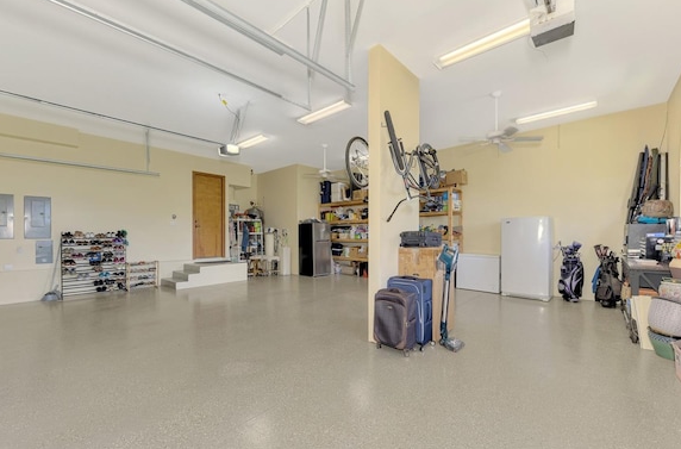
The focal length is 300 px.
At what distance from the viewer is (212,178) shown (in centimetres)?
826

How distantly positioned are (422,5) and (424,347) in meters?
3.32

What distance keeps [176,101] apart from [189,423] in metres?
4.44

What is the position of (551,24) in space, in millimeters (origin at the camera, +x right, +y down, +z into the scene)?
(1491, -1410, 2111)

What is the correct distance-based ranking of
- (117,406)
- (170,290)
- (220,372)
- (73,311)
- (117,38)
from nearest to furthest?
1. (117,406)
2. (220,372)
3. (117,38)
4. (73,311)
5. (170,290)

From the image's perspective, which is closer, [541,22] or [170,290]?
[541,22]

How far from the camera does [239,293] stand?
609cm

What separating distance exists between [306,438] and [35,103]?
621 centimetres

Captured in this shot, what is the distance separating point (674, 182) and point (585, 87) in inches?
71.3

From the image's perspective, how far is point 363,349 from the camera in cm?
308

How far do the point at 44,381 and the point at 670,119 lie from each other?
806 cm

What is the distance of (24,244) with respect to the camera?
542 cm

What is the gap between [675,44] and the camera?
3.22 metres

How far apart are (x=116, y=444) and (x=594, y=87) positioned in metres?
6.28

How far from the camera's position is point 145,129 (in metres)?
5.93

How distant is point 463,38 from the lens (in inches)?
125

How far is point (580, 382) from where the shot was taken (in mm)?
2376

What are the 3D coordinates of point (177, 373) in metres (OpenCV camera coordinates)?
(-1.43, 1.31, 2.60)

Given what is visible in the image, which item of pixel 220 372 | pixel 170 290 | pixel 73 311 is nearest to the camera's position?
pixel 220 372

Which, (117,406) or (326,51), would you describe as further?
(326,51)

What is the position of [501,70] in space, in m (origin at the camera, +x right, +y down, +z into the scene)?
(2.02, -1.92, 3.73)

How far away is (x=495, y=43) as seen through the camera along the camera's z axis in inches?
123

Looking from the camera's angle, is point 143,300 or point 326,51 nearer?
point 326,51
